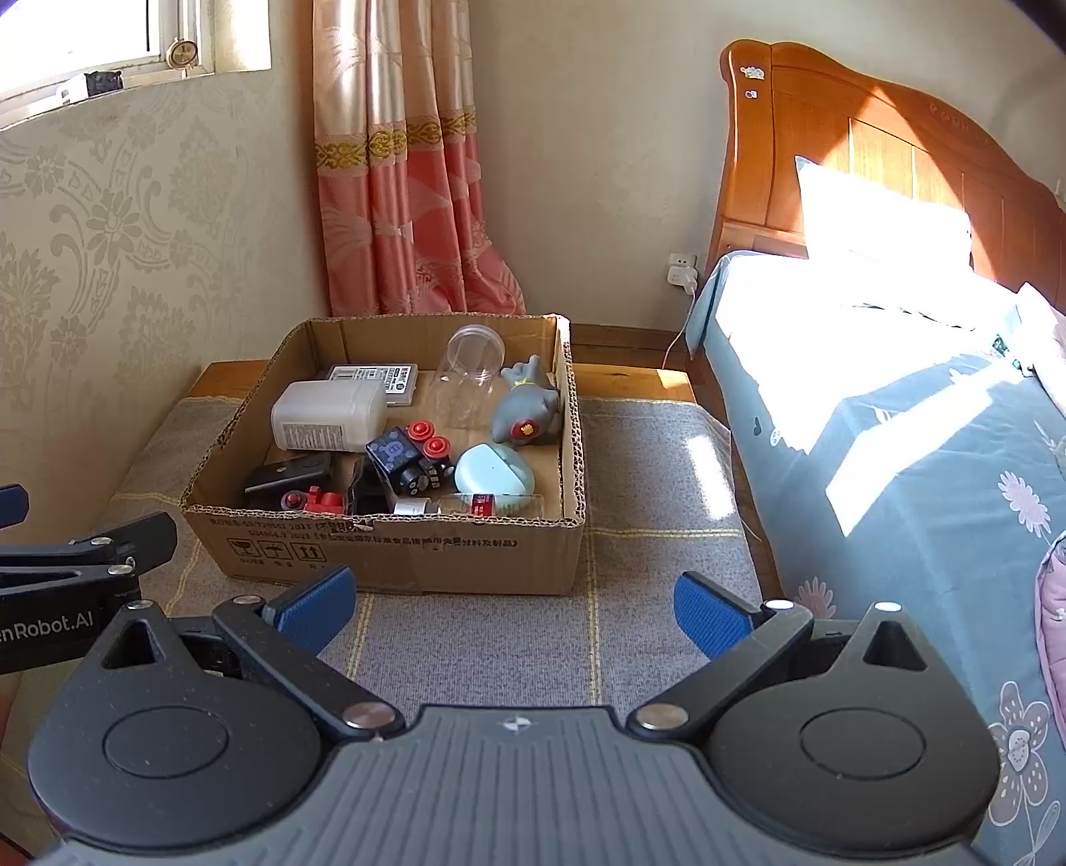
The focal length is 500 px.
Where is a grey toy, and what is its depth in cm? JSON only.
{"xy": [527, 416], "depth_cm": 36.3}
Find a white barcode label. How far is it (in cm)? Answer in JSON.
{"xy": [301, 437], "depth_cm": 35.9}
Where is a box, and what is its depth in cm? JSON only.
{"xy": [390, 551], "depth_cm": 27.8}
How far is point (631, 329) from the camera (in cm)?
155.3
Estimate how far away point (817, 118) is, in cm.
91.1
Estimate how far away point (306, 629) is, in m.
0.099
